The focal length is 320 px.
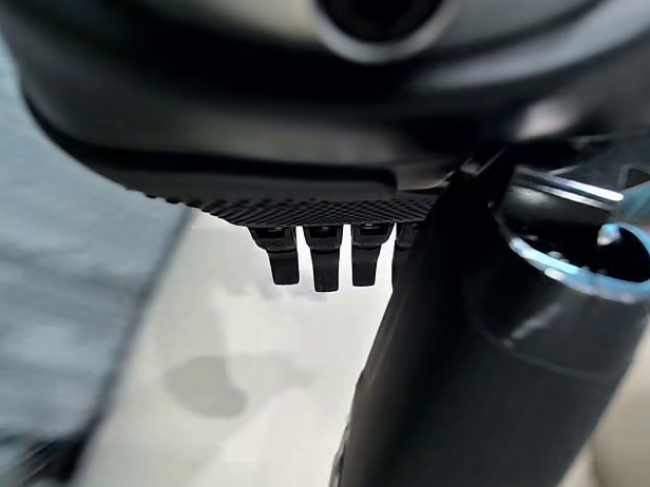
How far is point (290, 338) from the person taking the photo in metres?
0.27

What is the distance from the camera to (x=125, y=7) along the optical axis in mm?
44

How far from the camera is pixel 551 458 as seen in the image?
0.202 feet

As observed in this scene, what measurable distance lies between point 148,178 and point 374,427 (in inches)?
3.18

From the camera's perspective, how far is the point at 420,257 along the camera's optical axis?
7.4 centimetres

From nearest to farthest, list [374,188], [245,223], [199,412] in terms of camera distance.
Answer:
[374,188], [245,223], [199,412]

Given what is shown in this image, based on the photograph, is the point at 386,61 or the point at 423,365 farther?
the point at 423,365

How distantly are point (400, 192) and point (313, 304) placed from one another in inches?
8.97

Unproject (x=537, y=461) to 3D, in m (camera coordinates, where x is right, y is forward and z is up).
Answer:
(0.044, 0.062, -0.045)

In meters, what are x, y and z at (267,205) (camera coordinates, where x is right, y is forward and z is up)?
(-0.014, 0.080, 0.009)

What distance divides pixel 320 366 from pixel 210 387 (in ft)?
0.29

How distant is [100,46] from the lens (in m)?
0.05

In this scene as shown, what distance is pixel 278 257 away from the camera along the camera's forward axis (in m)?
0.14

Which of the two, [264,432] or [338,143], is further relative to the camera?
[264,432]

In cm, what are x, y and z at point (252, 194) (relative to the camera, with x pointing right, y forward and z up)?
(-1.6, 7.2, 1.1)

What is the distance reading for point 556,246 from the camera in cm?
5.9

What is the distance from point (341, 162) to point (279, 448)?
249 mm

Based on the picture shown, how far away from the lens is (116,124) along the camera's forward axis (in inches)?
2.23

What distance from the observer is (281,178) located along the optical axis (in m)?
0.07

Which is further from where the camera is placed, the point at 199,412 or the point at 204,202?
the point at 199,412

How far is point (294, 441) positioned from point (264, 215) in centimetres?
22.5

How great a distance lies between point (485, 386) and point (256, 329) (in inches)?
8.58

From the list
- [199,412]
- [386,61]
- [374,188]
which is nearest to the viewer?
[386,61]
